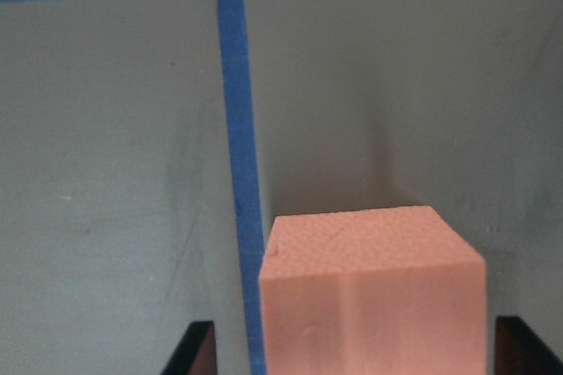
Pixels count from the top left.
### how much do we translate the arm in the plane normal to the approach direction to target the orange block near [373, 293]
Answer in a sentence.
Shift it 3 mm right and 28 mm up.

